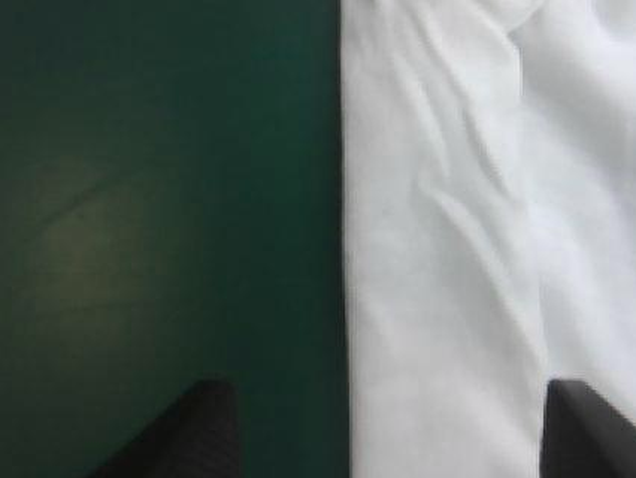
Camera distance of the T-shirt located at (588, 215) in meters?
0.183

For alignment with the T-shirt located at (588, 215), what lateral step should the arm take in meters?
right 0.049

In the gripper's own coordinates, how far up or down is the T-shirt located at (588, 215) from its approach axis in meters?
up 0.012

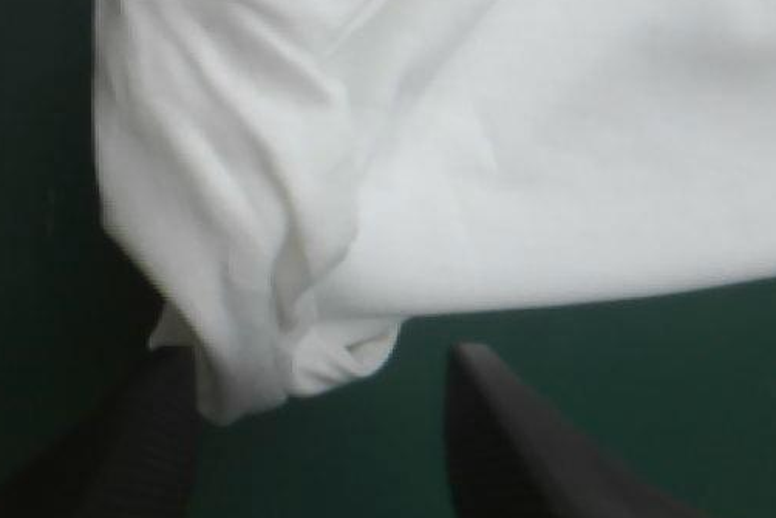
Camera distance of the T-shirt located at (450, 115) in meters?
0.155

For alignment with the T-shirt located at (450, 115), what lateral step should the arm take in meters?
right 0.025

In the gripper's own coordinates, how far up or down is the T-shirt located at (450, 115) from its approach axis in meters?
up 0.033

